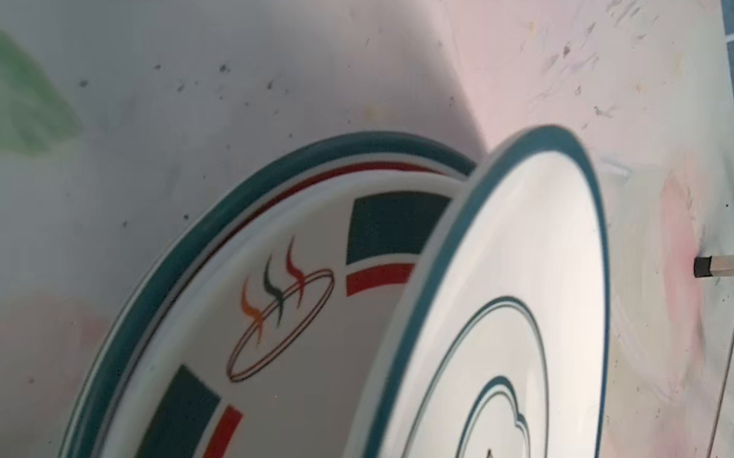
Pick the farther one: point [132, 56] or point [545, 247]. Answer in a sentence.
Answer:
Comparing point [545, 247] and point [132, 56], the more distant object is point [545, 247].
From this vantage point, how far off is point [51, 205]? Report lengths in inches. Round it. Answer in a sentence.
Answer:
From where the picture was taken, point [51, 205] is about 5 inches away.
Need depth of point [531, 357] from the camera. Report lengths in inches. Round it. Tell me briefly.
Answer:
Point [531, 357] sits 6 inches from the camera.
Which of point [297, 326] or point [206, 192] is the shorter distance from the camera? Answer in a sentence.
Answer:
From the camera's viewpoint, the closer of point [297, 326] and point [206, 192] is point [297, 326].
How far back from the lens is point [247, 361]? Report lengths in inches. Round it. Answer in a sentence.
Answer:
From the look of it, point [247, 361] is 4 inches from the camera.
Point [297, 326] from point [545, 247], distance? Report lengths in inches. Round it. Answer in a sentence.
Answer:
The direct distance between point [297, 326] and point [545, 247] works out to 3 inches.
